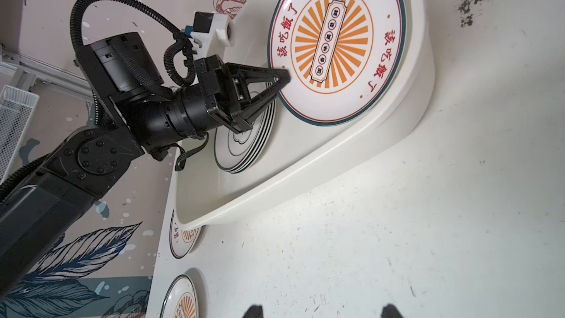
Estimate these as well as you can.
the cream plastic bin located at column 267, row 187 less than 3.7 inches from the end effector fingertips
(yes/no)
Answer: No
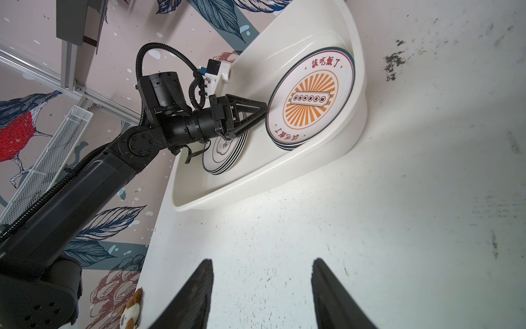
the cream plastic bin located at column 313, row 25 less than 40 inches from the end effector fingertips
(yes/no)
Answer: Yes
